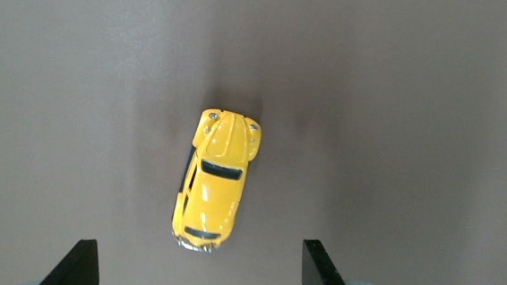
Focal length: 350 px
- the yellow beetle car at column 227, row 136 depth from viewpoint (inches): 9.6
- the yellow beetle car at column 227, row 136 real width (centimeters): 4.4
